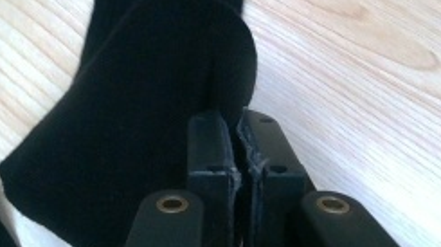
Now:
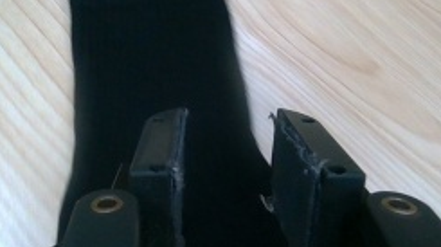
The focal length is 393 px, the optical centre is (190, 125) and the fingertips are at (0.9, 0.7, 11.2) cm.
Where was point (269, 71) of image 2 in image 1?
[263, 31]
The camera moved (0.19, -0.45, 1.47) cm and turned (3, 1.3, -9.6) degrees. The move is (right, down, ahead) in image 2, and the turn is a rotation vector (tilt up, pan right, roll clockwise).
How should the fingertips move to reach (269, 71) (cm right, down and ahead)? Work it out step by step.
In image 1: (263, 31)
Lens distortion: small
Corrected for the turn = (263, 31) rotated by (-3, -1.3, 9.6) degrees = (266, 65)
Disparity in y = 65 - 71 = -6 px, too small to triangulate
Estimated depth ≈ 18.0 cm
Right of the camera = (x - centre x) · depth / focal length = (269 - 190) · 18.0 / 393 = 3.6 cm
Down from the camera = (y - centre y) · depth / focal length = (71 - 125) · 18.0 / 393 = -2.5 cm
Offset = (right, down, depth) - fingertips = (3.6, -2.5, 18.0) - (0.9, 0.7, 11.2) = (2.7, -3.2, 6.8) cm
Between the fingers? no
